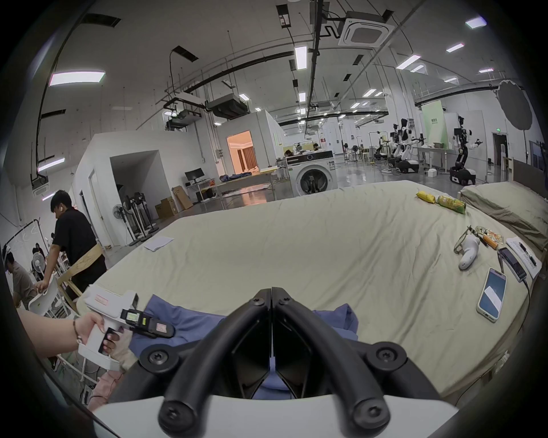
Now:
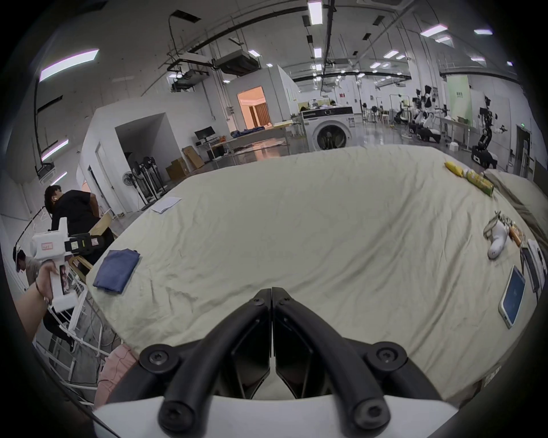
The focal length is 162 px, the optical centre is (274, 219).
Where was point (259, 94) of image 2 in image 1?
[247, 138]
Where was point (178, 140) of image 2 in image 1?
[168, 179]
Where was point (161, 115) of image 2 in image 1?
[154, 152]
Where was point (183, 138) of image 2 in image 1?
[173, 177]
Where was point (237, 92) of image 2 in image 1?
[226, 135]
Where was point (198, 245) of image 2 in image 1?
[192, 282]
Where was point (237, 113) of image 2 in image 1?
[226, 156]
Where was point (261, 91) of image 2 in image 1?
[249, 135]
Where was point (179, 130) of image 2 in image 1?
[170, 169]
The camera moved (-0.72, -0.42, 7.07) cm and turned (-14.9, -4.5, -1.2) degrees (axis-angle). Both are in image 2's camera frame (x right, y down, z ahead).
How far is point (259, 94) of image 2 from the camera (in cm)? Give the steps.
In image 1: (247, 138)
Lens distortion: too large to triangulate
Estimated depth ≈ 537.0 cm
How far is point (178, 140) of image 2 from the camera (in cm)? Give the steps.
In image 1: (168, 179)
Lens distortion: too large to triangulate
Estimated depth ≈ 442.1 cm
